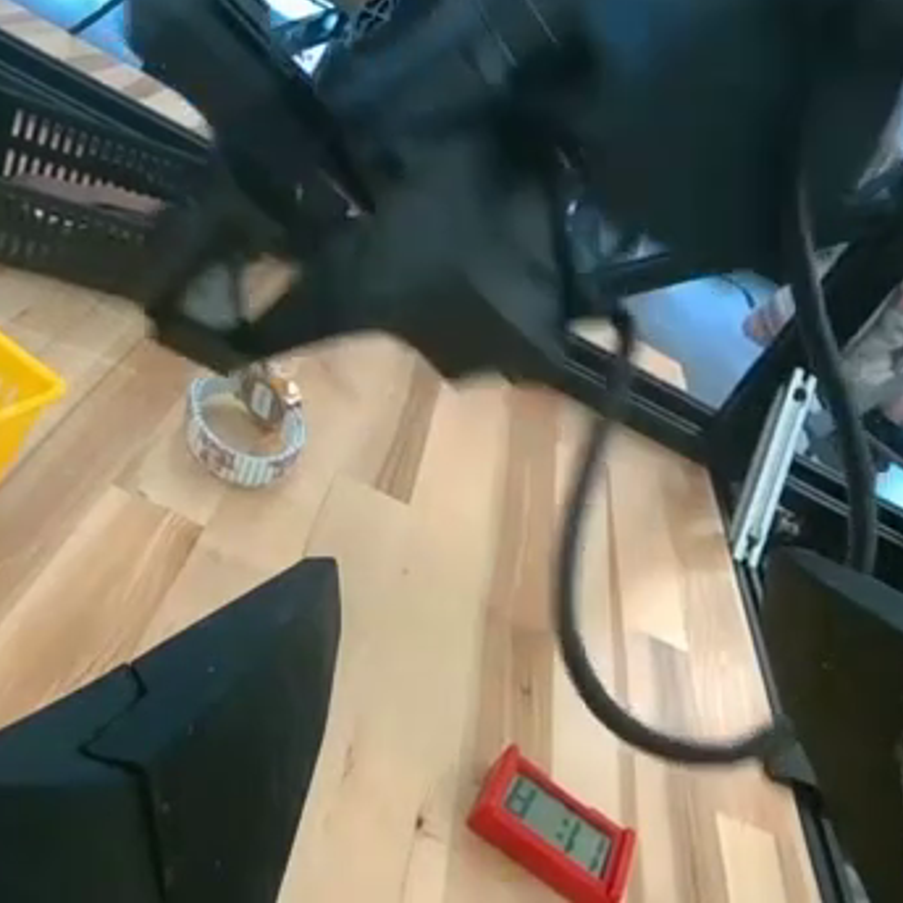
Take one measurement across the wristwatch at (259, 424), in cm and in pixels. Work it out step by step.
Real size ≈ 5.6 cm
Edge pixels: (191, 442), (300, 414)
Size in the image = sqrt((300 - 191)^2 + (442 - 414)^2) = 113 px
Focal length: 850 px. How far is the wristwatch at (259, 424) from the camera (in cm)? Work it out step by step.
Distance from the camera = focal length * real size / size in the image = 850 * 5.6 / 113 = 42.1 cm
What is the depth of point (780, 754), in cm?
44.1
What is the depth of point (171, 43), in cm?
19.7
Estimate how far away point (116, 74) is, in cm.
68.9
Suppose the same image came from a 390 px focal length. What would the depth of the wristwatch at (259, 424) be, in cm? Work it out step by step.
Distance from the camera = focal length * real size / size in the image = 390 * 5.6 / 113 = 19.3 cm
